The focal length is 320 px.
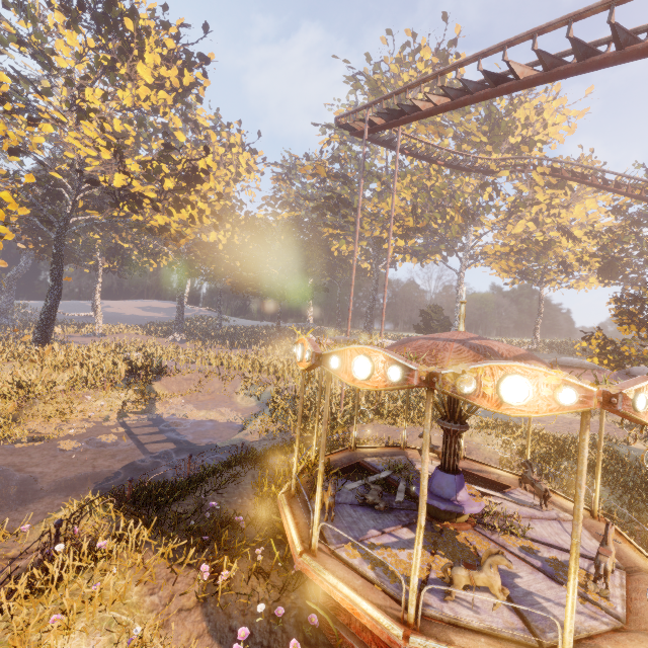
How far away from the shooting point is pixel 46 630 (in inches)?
195

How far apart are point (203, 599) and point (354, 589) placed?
9.59 feet

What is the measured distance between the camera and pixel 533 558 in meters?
6.38

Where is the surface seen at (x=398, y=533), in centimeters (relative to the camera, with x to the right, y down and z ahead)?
(156, 439, 680)

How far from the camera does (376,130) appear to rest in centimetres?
1784

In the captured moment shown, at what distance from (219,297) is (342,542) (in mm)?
57558

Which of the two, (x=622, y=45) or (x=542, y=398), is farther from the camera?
(x=622, y=45)

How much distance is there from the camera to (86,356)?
77.1ft

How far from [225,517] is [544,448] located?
1320cm

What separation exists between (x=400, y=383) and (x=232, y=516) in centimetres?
607

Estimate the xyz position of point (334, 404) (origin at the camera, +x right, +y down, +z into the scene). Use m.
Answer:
(0.59, 4.48, 18.03)

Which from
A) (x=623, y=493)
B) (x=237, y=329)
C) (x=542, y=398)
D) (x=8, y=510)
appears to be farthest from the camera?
(x=237, y=329)

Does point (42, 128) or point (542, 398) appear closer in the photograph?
point (542, 398)

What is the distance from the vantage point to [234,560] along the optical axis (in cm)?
665

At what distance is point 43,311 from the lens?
26.1m

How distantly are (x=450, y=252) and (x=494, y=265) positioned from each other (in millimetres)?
11370

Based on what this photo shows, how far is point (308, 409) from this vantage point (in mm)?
17844

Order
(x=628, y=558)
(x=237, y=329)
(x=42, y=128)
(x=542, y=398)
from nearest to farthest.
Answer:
1. (x=542, y=398)
2. (x=628, y=558)
3. (x=42, y=128)
4. (x=237, y=329)

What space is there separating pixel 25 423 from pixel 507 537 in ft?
65.2

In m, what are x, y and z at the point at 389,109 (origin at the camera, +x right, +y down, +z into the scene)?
(3.14, -10.30, 15.58)

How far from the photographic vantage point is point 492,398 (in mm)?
4117

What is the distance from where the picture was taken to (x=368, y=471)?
10.6m
